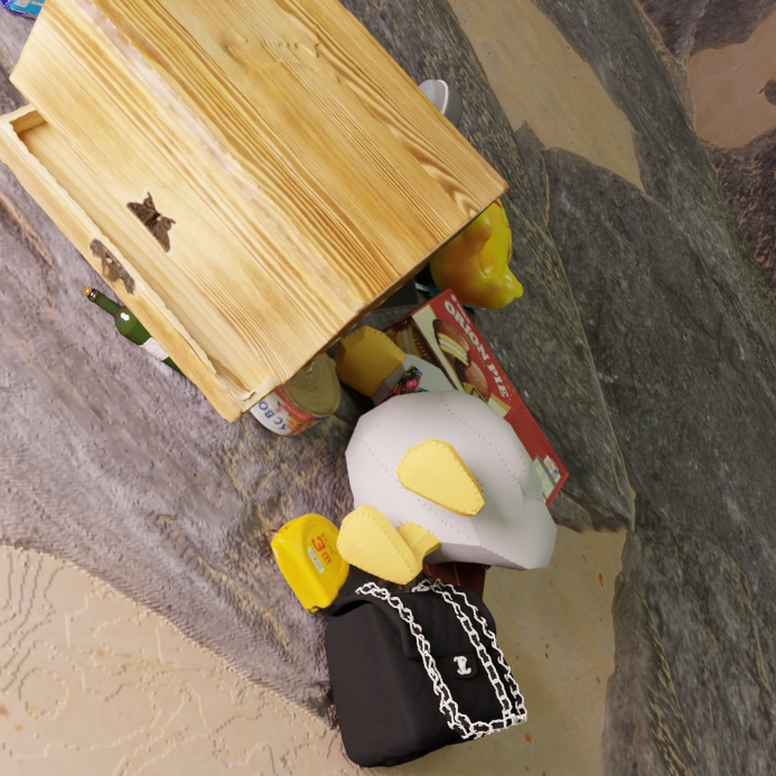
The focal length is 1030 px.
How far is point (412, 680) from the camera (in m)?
0.70
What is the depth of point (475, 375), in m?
1.01
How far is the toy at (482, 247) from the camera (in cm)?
119.0
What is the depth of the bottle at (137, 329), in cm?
75.2
